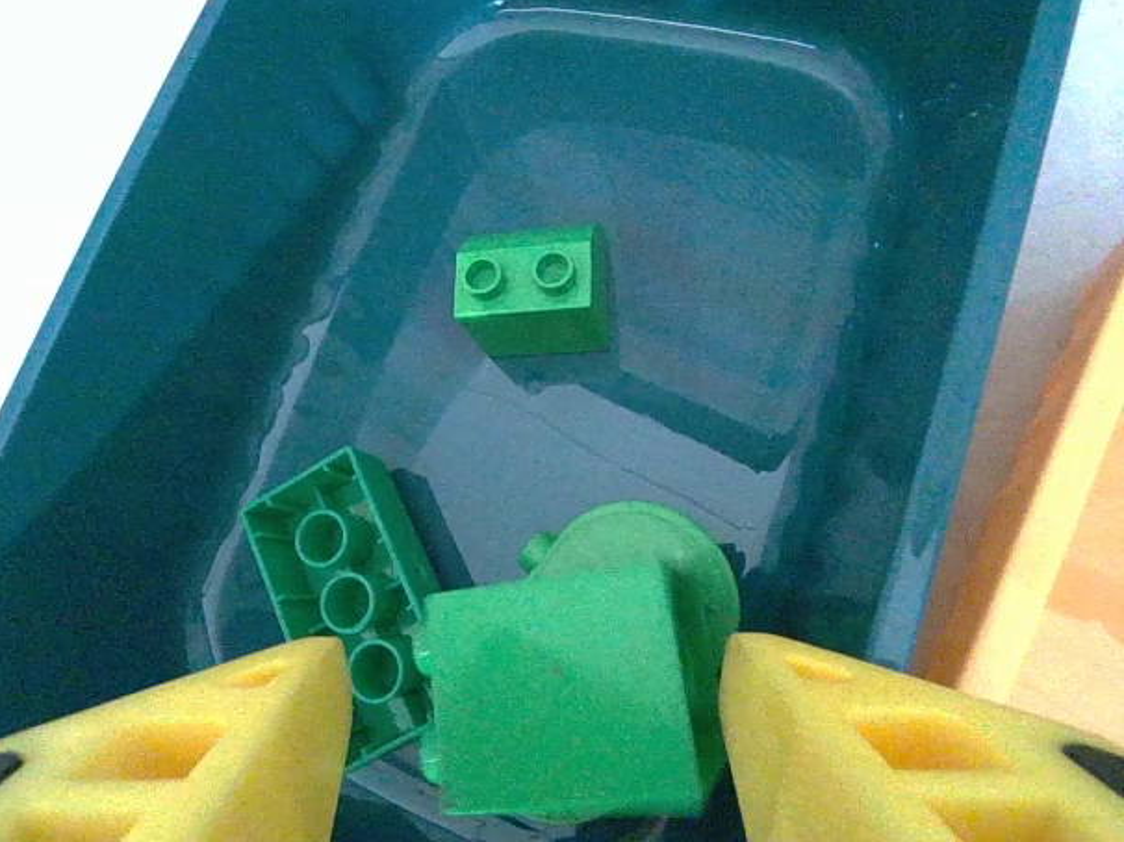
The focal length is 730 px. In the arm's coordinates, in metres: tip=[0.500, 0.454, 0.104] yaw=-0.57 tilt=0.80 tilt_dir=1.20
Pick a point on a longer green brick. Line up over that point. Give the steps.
Longer green brick: pixel (334, 592)
Where the gripper would land: (551, 670)
Error right in the picture ≈ -0.057 m
Error up in the picture ≈ 0.015 m
Picture right, in the arm's axes = (cos(yaw), sin(yaw)) = (cos(-0.57), sin(-0.57)) = (0.842, -0.540)
Picture up, in the arm's axes = (-sin(yaw), cos(yaw)) = (0.540, 0.842)
Move = error right × picture right + error up × picture up = -0.057 × (0.842, -0.540) + 0.015 × (0.540, 0.842) = (-0.040, 0.043) m
Target = tip + move = (0.500, 0.454) + (-0.040, 0.043) = (0.460, 0.497) m
Distance to move = √((-0.040)² + 0.043²) = 0.059 m
Already lined up (within 0.02 m)? 0.059 ≥ 0.02, so no
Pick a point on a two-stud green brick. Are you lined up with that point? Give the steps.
Two-stud green brick: pixel (533, 290)
Where the gripper would land: (551, 670)
Error right in the picture ≈ -0.008 m
Error up in the picture ≈ 0.078 m
Picture right, in the arm's axes = (cos(yaw), sin(yaw)) = (cos(-0.57), sin(-0.57)) = (0.842, -0.540)
Picture up, in the arm's axes = (-sin(yaw), cos(yaw)) = (0.540, 0.842)
Move = error right × picture right + error up × picture up = -0.008 × (0.842, -0.540) + 0.078 × (0.540, 0.842) = (0.035, 0.070) m
Target = tip + move = (0.500, 0.454) + (0.035, 0.070) = (0.535, 0.524) m
Distance to move = √(0.035² + 0.070²) = 0.078 m
Lined up (within 0.02 m)? 0.078 ≥ 0.02, so no
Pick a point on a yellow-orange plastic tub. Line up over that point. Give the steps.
Yellow-orange plastic tub: pixel (1048, 566)
Where the gripper would land: (551, 670)
Error right in the picture ≈ 0.067 m
Error up in the picture ≈ 0.013 m
Picture right, in the arm's axes = (cos(yaw), sin(yaw)) = (cos(-0.57), sin(-0.57)) = (0.842, -0.540)
Picture up, in the arm's axes = (-sin(yaw), cos(yaw)) = (0.540, 0.842)
Move = error right × picture right + error up × picture up = 0.067 × (0.842, -0.540) + 0.013 × (0.540, 0.842) = (0.063, -0.025) m
Target = tip + move = (0.500, 0.454) + (0.063, -0.025) = (0.563, 0.429) m
Distance to move = √(0.063² + (-0.025)²) = 0.068 m
Already lined up (within 0.02 m)? 0.068 ≥ 0.02, so no
